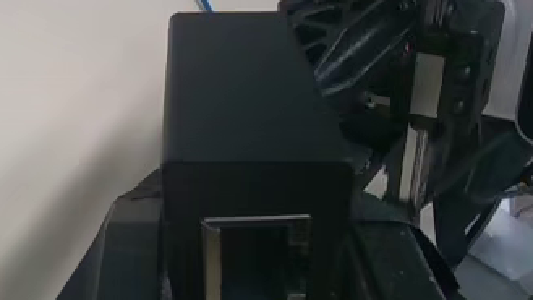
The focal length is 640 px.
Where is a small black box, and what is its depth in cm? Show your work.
Pixel: (248, 239)
Endpoints: (167, 258), (339, 258)
Span in the image = 339 − 167 = 172 px
Physical span ≈ 2.0 cm
Distance from the camera = focal length × physical span / span in the image = 640 × 2.0 / 172 = 7.4 cm
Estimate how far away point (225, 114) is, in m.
0.078
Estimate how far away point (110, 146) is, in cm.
27.9
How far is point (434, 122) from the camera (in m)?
0.174
